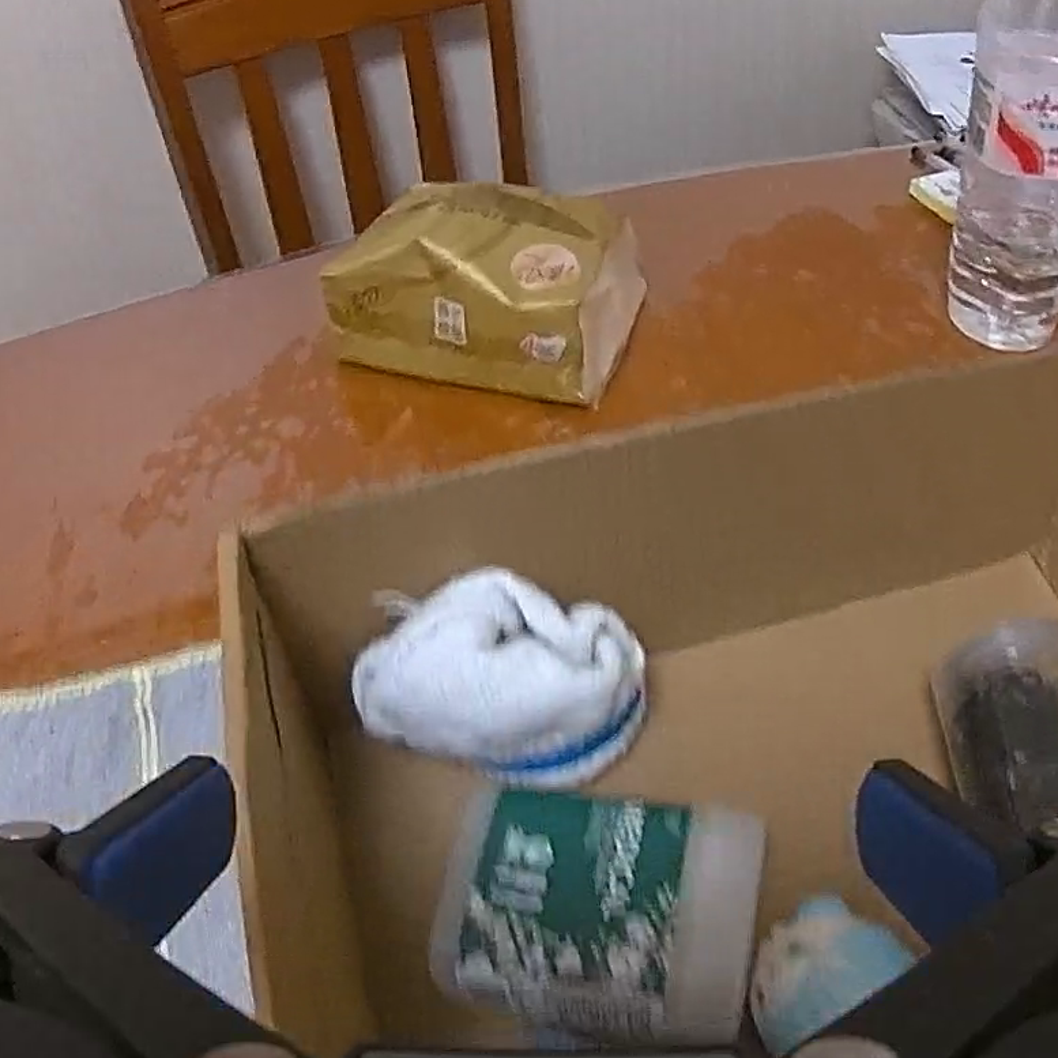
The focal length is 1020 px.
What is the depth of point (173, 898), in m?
0.118
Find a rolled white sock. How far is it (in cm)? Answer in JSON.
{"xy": [499, 692], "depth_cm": 27.6}
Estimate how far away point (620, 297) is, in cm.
46.7
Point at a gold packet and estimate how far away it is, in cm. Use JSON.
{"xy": [485, 290], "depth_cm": 42.8}
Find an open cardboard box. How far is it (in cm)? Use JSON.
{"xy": [696, 488], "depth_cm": 29.3}
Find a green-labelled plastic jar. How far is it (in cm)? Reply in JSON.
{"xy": [601, 910], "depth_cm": 24.8}
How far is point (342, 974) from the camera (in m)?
0.240
